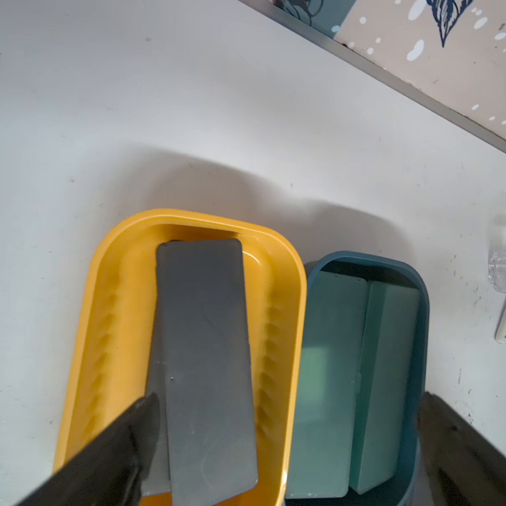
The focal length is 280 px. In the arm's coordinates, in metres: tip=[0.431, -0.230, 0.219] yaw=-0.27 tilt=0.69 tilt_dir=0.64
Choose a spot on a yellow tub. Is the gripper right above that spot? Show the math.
Yellow tub: at (99, 306)
Going straight down, the gripper lands at: (207, 326)
Offset right in the image ≈ -0.073 m
Offset up in the image ≈ 0.017 m
Image right, in the arm's axes = (cos(yaw), sin(yaw)) = (cos(-0.27), sin(-0.27)) = (0.964, -0.267)
Image up, in the arm's axes = (-sin(yaw), cos(yaw)) = (0.267, 0.964)
Move = offset right × image right + offset up × image up = -0.073 × (0.964, -0.267) + 0.017 × (0.267, 0.964) = (-0.066, 0.036) m
New position = tip + move = (0.431, -0.230) + (-0.066, 0.036) = (0.365, -0.194) m
Distance to move = √((-0.066)² + 0.036²) = 0.075 m
Lined up (within 0.02 m)? 0.075 ≥ 0.02, so no
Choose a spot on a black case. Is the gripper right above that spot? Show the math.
Black case: at (204, 350)
Going straight down, the gripper lands at: (207, 326)
Offset right in the image ≈ -0.002 m
Offset up in the image ≈ -0.017 m
Image right, in the arm's axes = (cos(yaw), sin(yaw)) = (cos(-0.27), sin(-0.27)) = (0.964, -0.267)
Image up, in the arm's axes = (-sin(yaw), cos(yaw)) = (0.267, 0.964)
Move = offset right × image right + offset up × image up = -0.002 × (0.964, -0.267) + (-0.017) × (0.267, 0.964) = (-0.006, -0.016) m
New position = tip + move = (0.431, -0.230) + (-0.006, -0.016) = (0.425, -0.246) m
Distance to move = √((-0.006)² + (-0.016)²) = 0.017 m
Lined up (within 0.02 m)? 0.017 < 0.02, so yes
